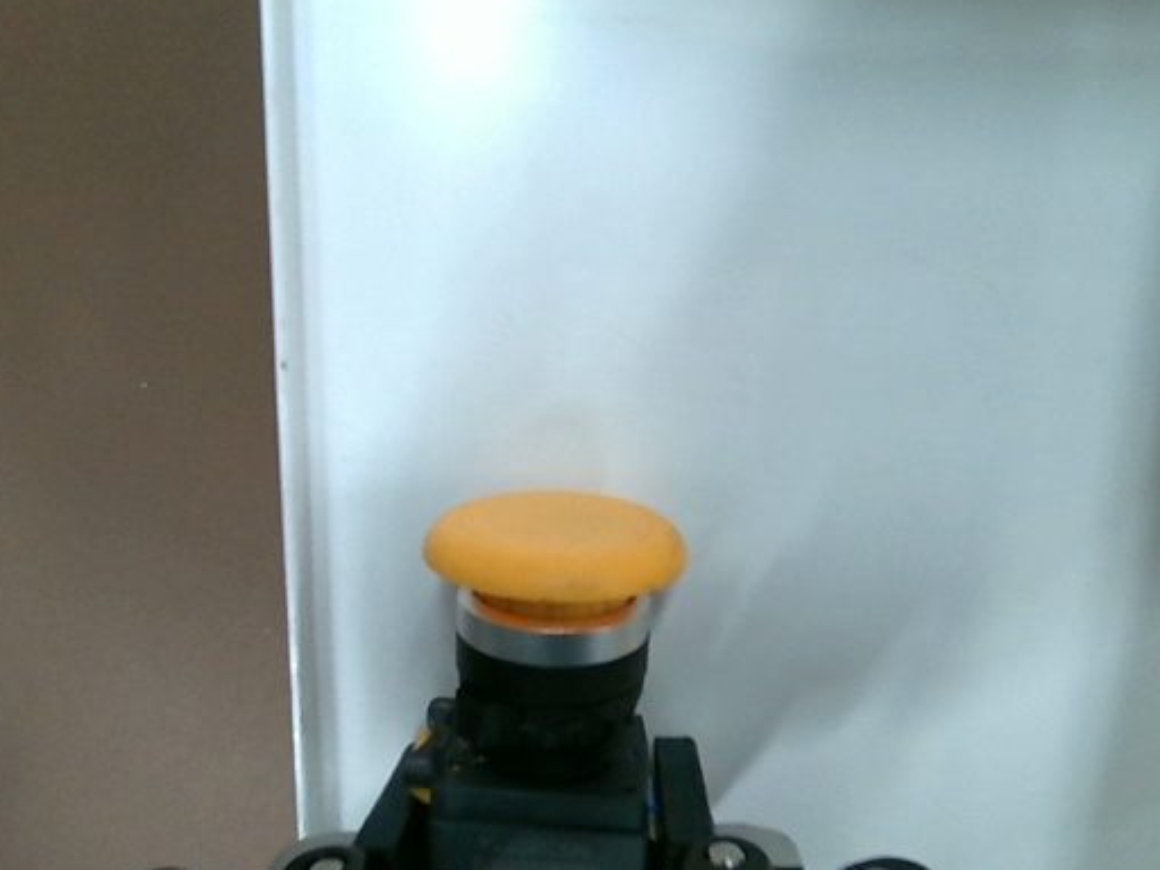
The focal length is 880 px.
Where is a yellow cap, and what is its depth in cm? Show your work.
Pixel: (542, 553)
Edges: (424, 556), (685, 556)
Apparent size = 685 − 424 = 261 px
Actual size ≈ 3.6 cm
Distance = focal length × actual size / apparent size = 880 × 3.6 / 261 = 12.1 cm
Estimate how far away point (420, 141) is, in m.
0.133
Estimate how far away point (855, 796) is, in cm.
15.8
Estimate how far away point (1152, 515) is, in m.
0.146
